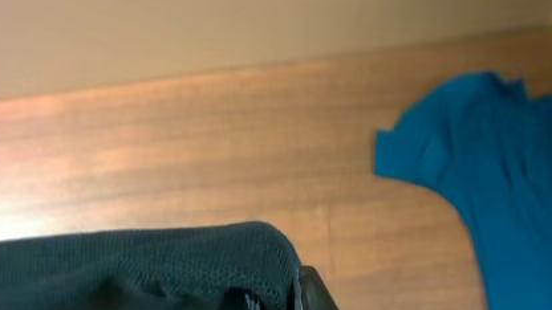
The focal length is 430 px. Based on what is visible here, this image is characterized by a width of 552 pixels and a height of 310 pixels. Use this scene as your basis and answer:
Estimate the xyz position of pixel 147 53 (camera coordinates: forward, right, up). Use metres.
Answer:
(0.710, -0.213, 0.169)

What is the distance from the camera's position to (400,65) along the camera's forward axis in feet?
2.435

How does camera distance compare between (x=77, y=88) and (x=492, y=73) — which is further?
(x=77, y=88)

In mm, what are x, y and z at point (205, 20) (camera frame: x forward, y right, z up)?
(658, -110, 209)

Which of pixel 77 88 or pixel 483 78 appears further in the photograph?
pixel 77 88

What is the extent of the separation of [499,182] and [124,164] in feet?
1.836

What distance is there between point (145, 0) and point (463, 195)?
0.532m

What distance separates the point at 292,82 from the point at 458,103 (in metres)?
0.271

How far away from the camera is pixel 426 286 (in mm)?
551

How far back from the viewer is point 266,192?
2.092 feet

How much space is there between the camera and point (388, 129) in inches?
26.66

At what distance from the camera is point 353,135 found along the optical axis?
2.220ft

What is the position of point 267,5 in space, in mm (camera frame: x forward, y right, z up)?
(647, -13, 229)

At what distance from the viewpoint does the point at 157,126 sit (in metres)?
0.715

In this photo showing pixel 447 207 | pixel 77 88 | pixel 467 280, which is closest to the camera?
pixel 467 280

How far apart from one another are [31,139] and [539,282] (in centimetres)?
78.0

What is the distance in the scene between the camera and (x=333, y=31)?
2.327 ft

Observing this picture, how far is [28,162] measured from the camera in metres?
0.698

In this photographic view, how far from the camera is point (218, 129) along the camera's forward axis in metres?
0.702

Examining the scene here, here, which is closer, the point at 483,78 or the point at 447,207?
the point at 447,207

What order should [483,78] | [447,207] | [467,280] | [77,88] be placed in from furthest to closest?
[77,88], [483,78], [447,207], [467,280]

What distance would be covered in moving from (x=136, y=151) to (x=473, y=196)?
0.510 meters

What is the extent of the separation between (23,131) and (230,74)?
0.363 meters
